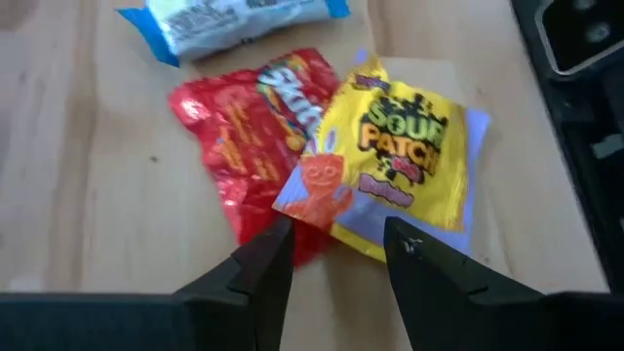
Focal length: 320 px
Q: which is closer to the gripper fingertips, the yellow packet at 405,155 or the dark frame rail at 575,116?
A: The yellow packet.
Q: Given the blue-and-white bar at 234,19 and the red packet at 244,127, which one is closer to the end-effector's fingertips?
A: The red packet.
